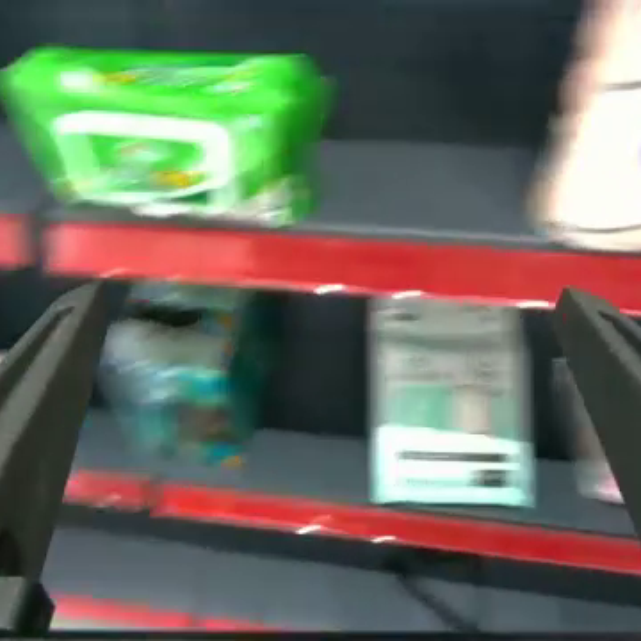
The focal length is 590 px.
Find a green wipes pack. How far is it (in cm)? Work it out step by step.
Position in the image: (168, 134)
Edges: (157, 214), (162, 53)
Size in pixels = √((162 - 157)² + (214 - 53)²) = 161 px
Physical size ≈ 10.9 cm
Distance from the camera = focal length · physical size / size in pixels = 590 · 10.9 / 161 = 39.9 cm
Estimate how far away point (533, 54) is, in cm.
59.6
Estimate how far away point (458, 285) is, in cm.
41.5
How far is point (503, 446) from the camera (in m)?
0.70
